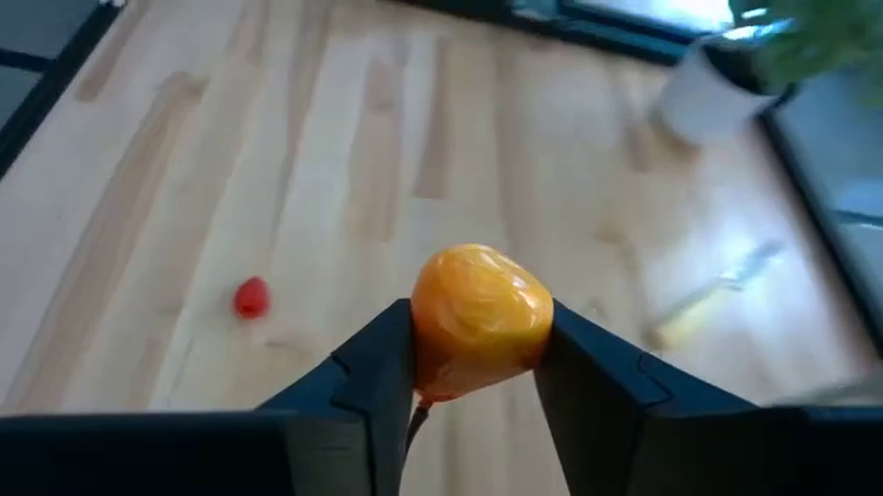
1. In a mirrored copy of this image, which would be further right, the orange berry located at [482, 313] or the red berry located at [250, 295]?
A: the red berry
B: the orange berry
A
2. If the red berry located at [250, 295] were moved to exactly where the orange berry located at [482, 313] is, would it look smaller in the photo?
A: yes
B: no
B
